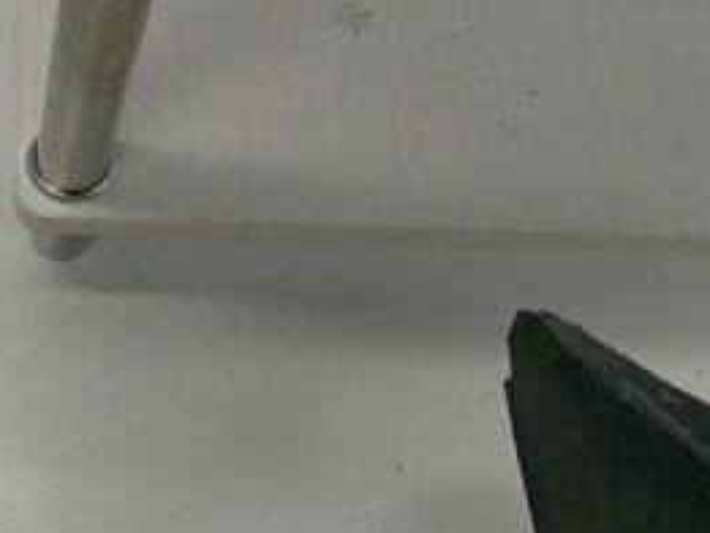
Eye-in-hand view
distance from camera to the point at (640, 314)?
Measured from the camera, the point at (640, 314) is 19.4 in away.
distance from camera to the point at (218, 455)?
Measured from the camera, the point at (218, 455) is 16.2 in away.
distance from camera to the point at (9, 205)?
Measured from the camera, the point at (9, 205) is 16.4 in away.
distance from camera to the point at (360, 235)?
Measured from the camera, the point at (360, 235) is 15.6 in away.
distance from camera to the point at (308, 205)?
Measured from the camera, the point at (308, 205) is 15.2 in away.
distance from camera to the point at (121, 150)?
Measured from the camera, the point at (121, 150) is 14.5 in away.
